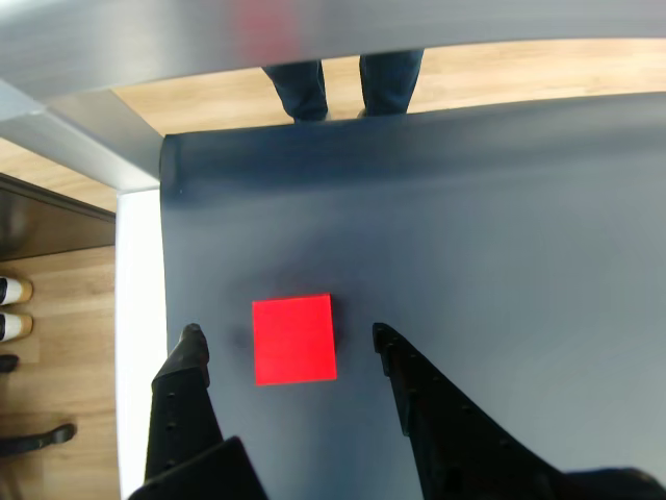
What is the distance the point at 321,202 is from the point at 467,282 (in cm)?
10.3

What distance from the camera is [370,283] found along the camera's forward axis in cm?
15.9

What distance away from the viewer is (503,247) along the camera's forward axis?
157mm

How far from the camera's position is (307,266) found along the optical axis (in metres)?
0.161

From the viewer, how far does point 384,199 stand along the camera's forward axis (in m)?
0.163

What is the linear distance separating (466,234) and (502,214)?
0.026 meters

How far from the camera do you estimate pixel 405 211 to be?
6.37 inches

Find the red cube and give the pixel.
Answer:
[295,339]

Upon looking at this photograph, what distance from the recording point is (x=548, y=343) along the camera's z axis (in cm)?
15.2

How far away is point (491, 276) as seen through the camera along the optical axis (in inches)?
6.16

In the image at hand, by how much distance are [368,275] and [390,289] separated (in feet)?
0.051

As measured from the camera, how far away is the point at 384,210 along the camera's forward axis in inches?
6.39

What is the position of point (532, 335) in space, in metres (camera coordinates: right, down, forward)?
(0.123, 0.051, 0.153)

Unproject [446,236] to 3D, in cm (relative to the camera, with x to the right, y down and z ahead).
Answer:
(7.6, -0.8, 15.9)

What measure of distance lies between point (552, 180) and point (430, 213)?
7.9cm
